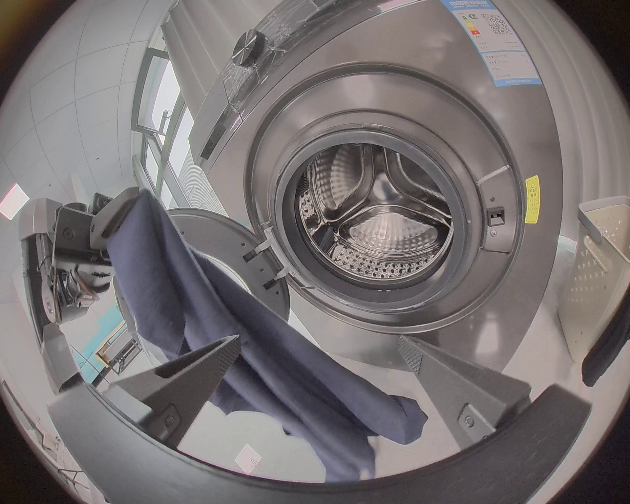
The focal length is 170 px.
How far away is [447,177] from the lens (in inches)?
5.80

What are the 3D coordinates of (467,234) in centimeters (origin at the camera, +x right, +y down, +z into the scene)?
(18.6, -2.1, 16.6)

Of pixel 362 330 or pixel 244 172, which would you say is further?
pixel 362 330

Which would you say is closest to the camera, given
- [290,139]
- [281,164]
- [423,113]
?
[423,113]

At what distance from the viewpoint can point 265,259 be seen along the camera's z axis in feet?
1.161

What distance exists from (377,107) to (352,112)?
3.1cm

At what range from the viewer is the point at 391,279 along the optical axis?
1.161ft

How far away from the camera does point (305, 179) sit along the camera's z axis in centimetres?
31.0

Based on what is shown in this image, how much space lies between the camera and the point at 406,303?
0.276 metres

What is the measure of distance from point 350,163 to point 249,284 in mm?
428

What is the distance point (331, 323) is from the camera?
1.437 feet

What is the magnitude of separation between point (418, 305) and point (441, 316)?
5.2cm

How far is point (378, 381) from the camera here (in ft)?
1.425

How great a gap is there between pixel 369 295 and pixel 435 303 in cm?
13.6

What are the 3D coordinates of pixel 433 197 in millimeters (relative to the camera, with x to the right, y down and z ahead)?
(322, -148, 400)

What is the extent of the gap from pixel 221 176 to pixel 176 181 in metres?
2.757

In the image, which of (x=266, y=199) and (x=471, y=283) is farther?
(x=266, y=199)

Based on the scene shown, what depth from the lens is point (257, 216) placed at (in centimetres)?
35.4

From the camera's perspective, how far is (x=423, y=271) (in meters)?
0.296

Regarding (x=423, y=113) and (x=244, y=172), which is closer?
(x=423, y=113)

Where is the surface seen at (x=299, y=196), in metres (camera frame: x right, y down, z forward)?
(-0.034, -0.114, 0.344)

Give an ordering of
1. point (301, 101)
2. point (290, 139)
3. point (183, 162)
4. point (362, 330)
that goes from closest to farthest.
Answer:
point (301, 101), point (290, 139), point (362, 330), point (183, 162)

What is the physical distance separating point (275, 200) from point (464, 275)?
0.325 metres
